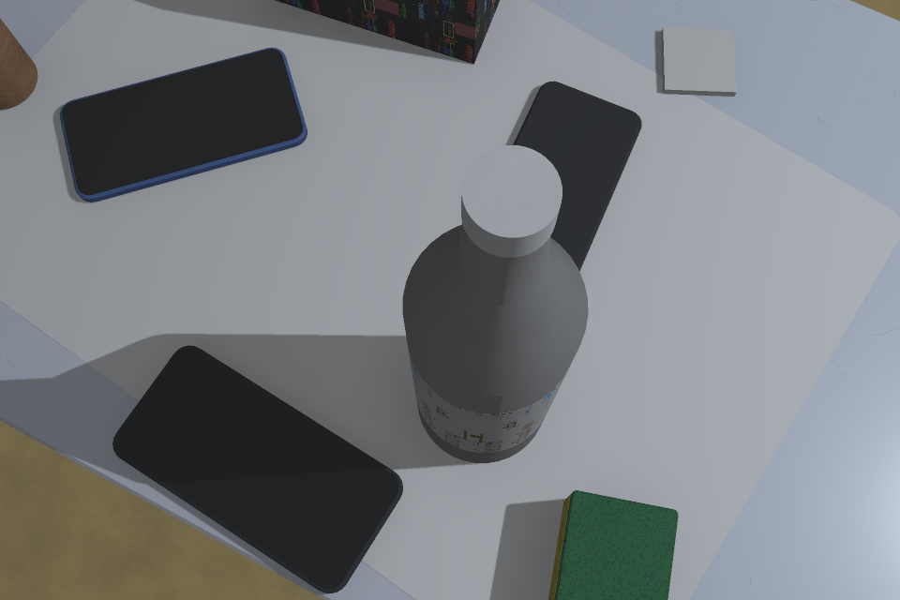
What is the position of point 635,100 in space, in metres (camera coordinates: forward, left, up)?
(0.638, -0.120, 0.129)

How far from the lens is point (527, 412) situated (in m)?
0.440

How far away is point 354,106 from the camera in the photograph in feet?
2.088

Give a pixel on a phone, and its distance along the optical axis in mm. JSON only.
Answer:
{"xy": [182, 124], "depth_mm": 624}

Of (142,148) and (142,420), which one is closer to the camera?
(142,420)

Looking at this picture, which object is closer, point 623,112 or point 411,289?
point 411,289

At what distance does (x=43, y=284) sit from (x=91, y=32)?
17.7 cm

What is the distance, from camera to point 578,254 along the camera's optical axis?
597 mm

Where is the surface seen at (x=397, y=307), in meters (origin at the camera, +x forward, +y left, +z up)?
(0.596, 0.032, -0.004)

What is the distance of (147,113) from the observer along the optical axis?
24.64 inches

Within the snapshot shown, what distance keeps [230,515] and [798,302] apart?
358 mm

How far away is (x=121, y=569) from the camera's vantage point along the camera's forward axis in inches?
57.46

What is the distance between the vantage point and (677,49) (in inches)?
25.30

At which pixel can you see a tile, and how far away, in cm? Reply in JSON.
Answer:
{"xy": [698, 62], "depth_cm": 64.0}

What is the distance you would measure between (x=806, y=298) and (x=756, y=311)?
33 mm

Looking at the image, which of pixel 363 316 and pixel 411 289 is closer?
pixel 411 289

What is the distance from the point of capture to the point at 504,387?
15.17 inches

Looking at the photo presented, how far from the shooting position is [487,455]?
1.763ft

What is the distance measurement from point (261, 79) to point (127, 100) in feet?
0.281
